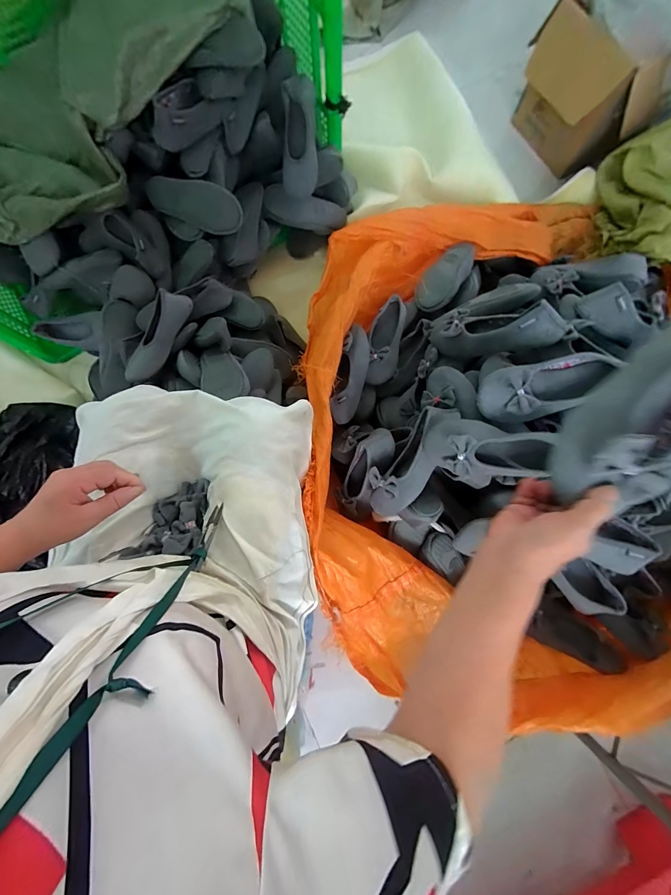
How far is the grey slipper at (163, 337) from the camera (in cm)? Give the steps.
Opposite edges: (175, 293), (130, 383)
Real size across the view ≈ 23.0 cm
Apparent size = √((175 - 130)² + (383 - 293)²) = 101 px
Focal length ≈ 320 px
Depth = focal length × real size / apparent size = 320 × 23.0 / 101 = 72.9 cm
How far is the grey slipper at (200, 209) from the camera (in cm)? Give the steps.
Opposite edges: (149, 201), (242, 211)
Real size across the view ≈ 23.1 cm
Apparent size = √((242 - 149)² + (211 - 201)²) = 94 px
Depth = focal length × real size / apparent size = 320 × 23.1 / 94 = 78.6 cm
